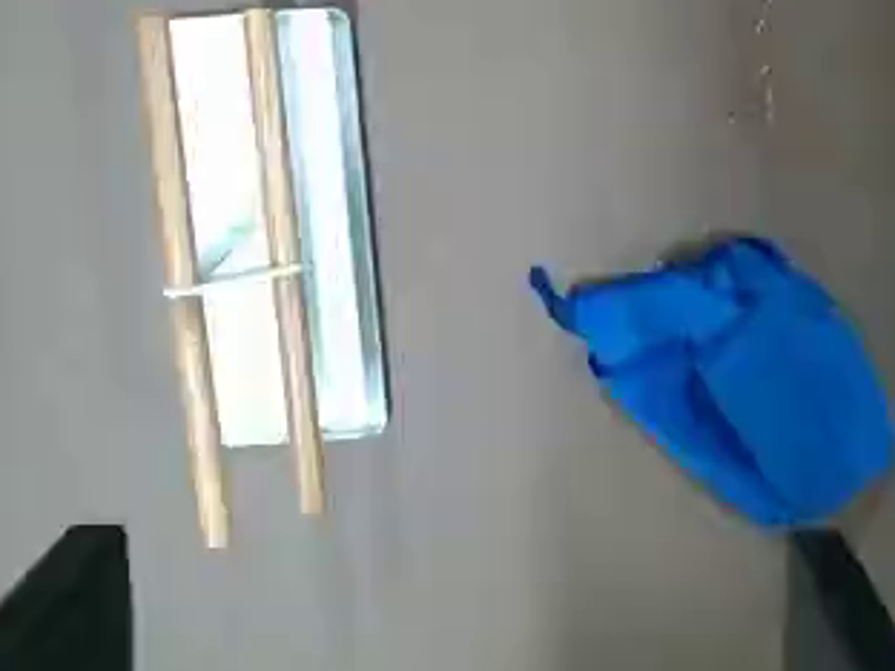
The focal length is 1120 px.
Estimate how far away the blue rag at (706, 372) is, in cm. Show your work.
Physical span ≈ 12.4 cm
Endpoints: (643, 423), (819, 284)
Span in pixels = √((819 − 643)² + (423 − 284)²) = 224 px
Depth = focal length × physical span ÷ span in pixels = 1120 × 12.4 ÷ 224 = 62.0 cm
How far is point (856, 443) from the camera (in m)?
0.62
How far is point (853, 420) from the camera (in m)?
0.62
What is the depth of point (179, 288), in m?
0.55
